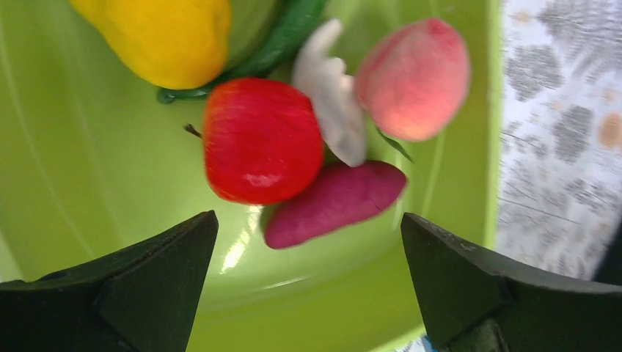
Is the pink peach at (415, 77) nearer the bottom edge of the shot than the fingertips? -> No.
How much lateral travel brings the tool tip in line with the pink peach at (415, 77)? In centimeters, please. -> Right: 6.0 cm.
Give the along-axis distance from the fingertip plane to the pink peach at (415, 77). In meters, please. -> 0.077 m.
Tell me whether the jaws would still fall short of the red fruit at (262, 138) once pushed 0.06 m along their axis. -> No.
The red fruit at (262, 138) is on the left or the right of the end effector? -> Left.
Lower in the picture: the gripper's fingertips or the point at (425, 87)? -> The gripper's fingertips.
